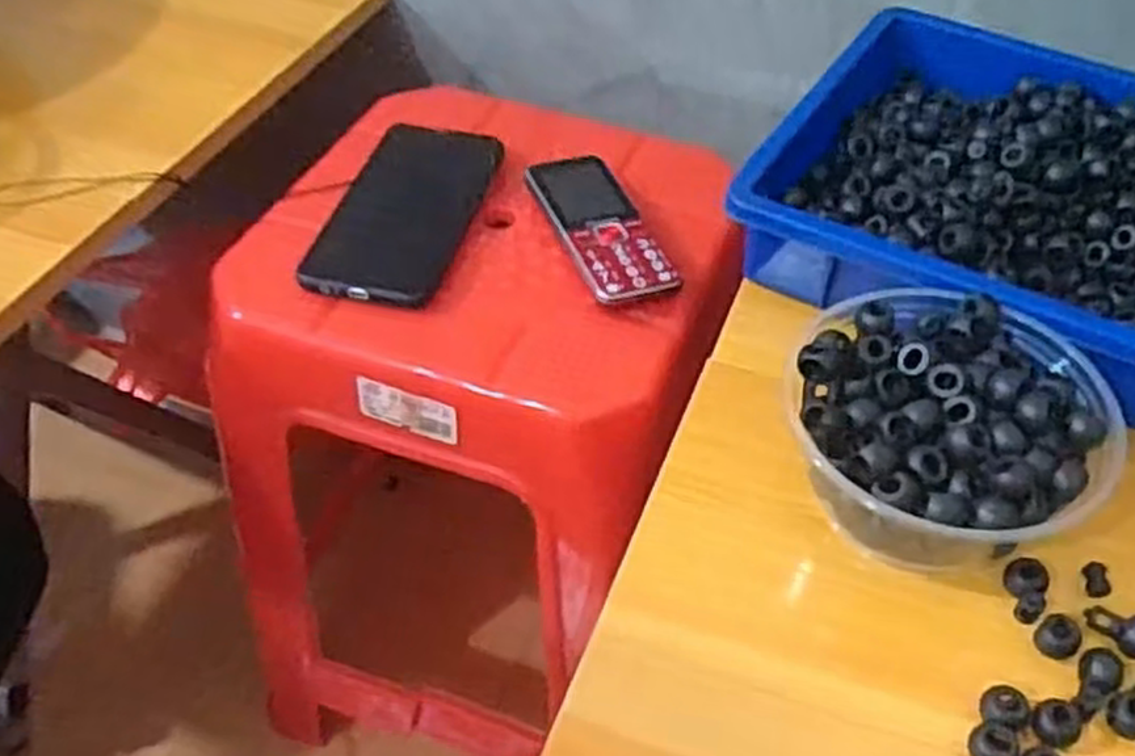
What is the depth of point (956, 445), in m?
0.388
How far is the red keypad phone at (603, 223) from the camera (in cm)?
59.3
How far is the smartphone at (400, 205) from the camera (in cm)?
59.9
